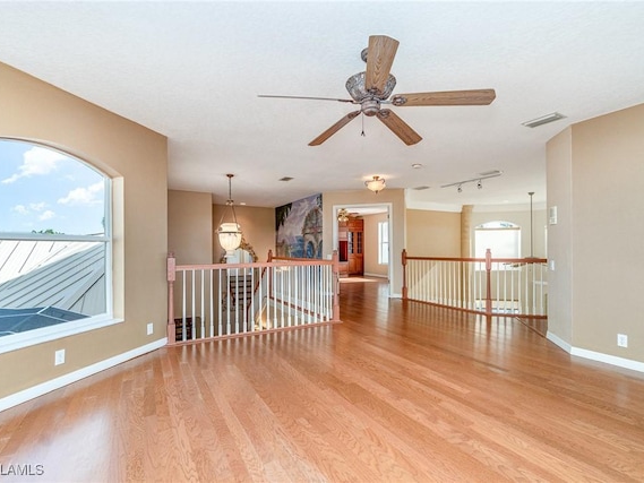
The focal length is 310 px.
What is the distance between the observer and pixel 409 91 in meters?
2.63

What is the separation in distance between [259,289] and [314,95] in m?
4.57

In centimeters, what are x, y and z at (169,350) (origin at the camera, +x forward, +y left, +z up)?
(367, 180, -128)

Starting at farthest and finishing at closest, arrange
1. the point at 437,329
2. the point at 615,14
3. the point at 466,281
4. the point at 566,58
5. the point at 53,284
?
the point at 466,281
the point at 437,329
the point at 53,284
the point at 566,58
the point at 615,14

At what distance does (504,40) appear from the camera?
199 cm

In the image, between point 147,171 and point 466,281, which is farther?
point 466,281

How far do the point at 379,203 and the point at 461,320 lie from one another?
3.30 meters

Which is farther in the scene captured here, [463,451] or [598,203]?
[598,203]

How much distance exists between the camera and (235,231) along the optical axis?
23.9ft

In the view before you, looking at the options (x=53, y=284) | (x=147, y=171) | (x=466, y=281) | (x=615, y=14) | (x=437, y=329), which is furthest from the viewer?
(x=466, y=281)

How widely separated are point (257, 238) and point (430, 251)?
17.8 ft

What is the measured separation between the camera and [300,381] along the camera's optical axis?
2787mm

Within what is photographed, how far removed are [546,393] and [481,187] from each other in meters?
5.25

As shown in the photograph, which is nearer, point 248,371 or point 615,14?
point 615,14

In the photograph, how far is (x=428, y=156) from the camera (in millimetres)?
4629

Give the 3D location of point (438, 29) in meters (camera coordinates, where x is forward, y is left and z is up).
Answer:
(1.89, -0.72, 1.31)

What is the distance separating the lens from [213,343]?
3.91 metres

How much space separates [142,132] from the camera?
3.52 meters

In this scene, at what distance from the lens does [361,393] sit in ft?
8.41

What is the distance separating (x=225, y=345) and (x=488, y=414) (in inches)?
113

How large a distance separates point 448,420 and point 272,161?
4.11 metres

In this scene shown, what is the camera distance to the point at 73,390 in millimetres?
2646

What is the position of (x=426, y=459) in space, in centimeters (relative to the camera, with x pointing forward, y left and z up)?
(175, -59, -124)
